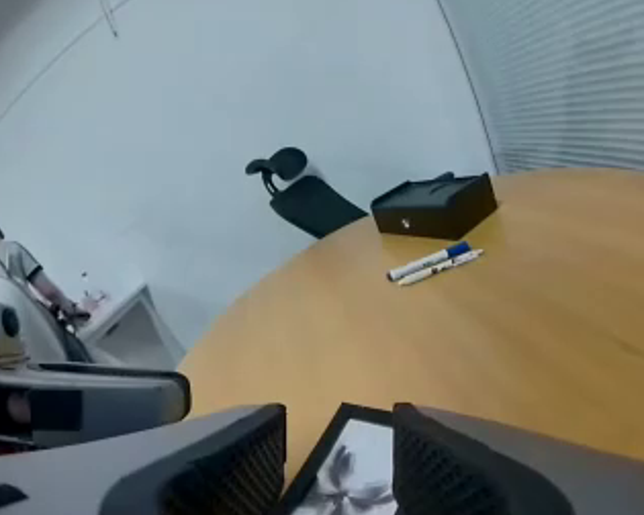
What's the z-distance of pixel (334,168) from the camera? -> Roughly 158.3 centimeters
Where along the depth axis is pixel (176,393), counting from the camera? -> Roughly 14.6 centimeters
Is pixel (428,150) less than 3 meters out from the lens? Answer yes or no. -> Yes
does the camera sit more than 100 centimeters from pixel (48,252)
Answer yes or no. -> Yes
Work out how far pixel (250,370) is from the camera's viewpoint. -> Roughly 47.3 centimeters
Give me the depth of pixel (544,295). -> Roughly 33.2 centimeters
